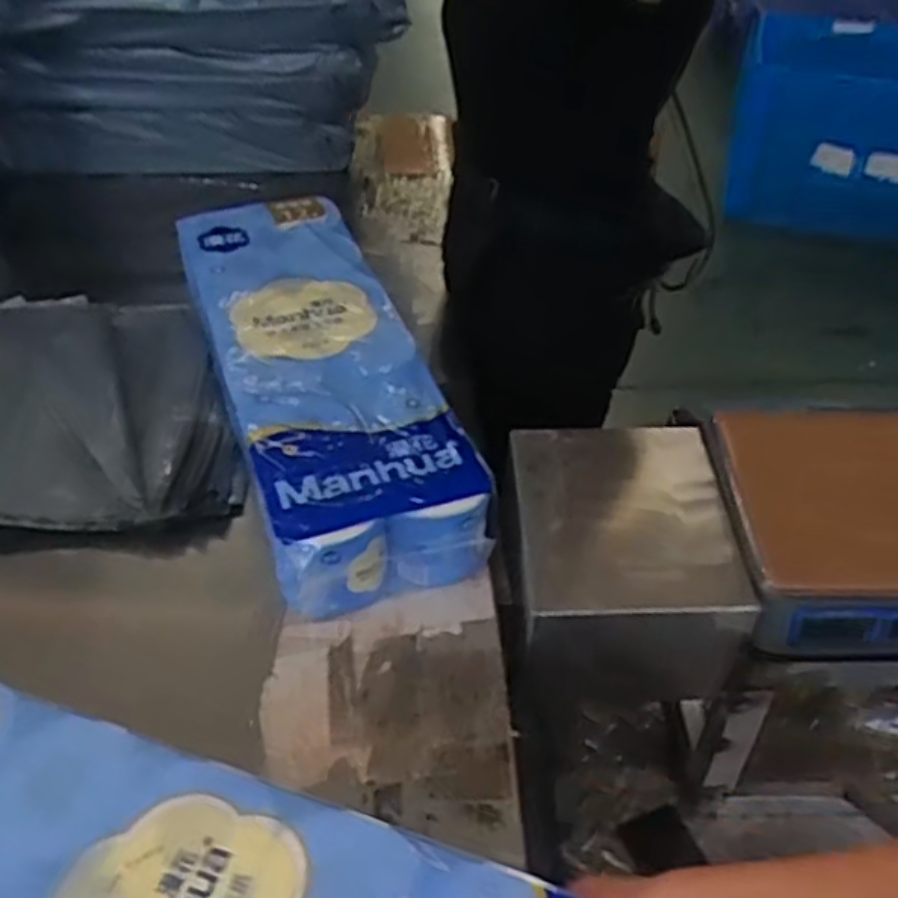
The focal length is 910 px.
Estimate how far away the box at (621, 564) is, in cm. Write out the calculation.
Endpoints: (635, 428), (635, 698)
Real size ≈ 27.6 cm
Size in the image = 698 - 428 = 270 px
Depth = focal length · real size / size in the image = 910 · 27.6 / 270 = 93.0 cm
